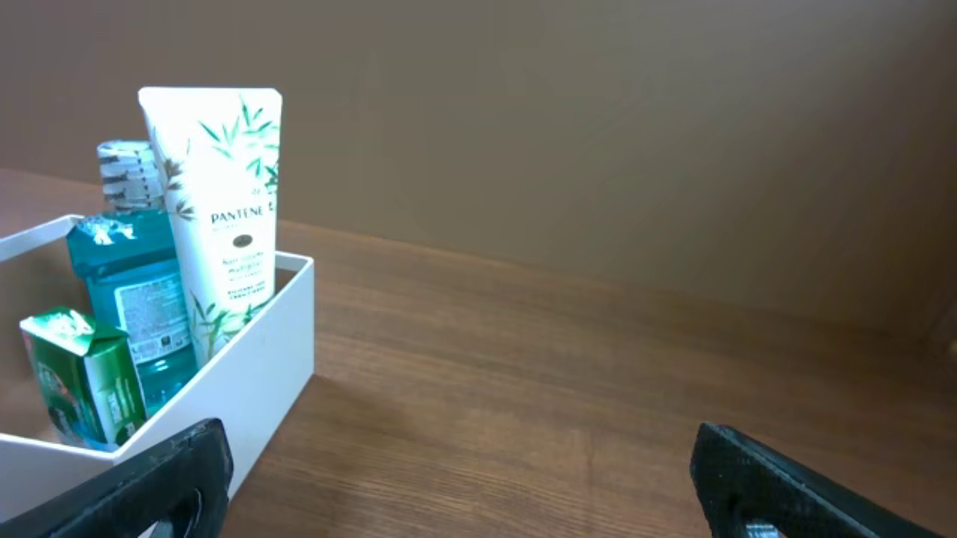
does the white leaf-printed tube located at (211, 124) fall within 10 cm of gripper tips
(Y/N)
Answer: N.
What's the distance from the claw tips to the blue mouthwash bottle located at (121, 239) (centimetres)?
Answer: ~27.4 cm.
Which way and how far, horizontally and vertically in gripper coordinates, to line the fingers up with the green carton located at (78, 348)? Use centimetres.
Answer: 19.9 cm to the left, 6.6 cm down.
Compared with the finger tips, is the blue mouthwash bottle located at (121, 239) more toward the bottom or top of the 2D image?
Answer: Top.
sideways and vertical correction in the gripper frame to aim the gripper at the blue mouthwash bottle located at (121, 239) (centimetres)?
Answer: 20.2 cm to the left, 2.8 cm down.
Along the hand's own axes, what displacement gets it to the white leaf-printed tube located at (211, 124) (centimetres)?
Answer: 14.4 cm to the left, 3.3 cm up, 19.7 cm forward.
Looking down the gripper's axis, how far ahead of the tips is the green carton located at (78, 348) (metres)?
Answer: ~0.129 m.
